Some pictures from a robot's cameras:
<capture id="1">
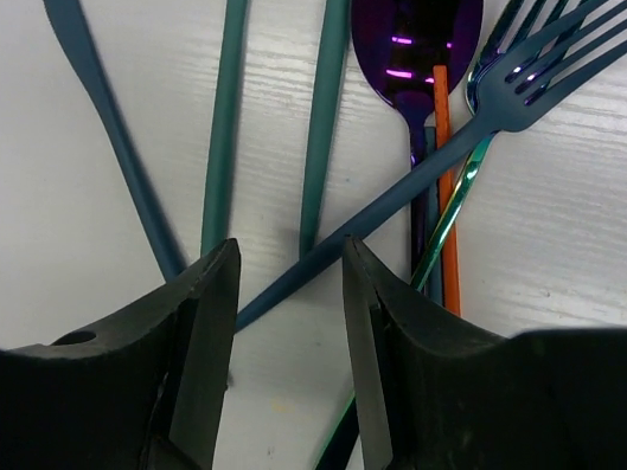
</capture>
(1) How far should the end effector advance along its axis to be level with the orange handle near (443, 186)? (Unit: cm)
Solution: 2.0
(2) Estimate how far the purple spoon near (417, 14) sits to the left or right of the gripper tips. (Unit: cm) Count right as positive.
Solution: 4.0
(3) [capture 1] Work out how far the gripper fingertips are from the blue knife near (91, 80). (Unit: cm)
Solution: 10.4
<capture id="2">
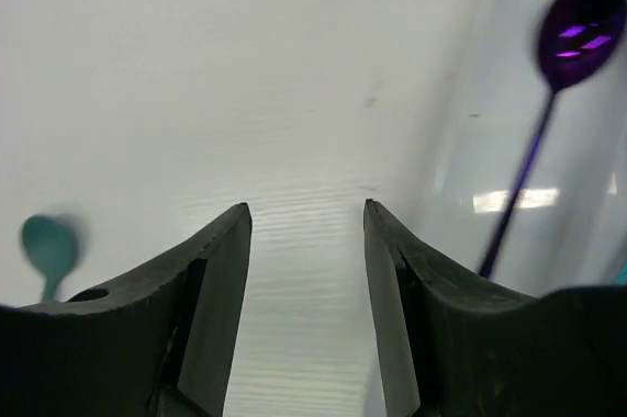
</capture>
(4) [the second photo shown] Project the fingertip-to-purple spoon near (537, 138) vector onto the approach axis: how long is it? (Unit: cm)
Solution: 7.4
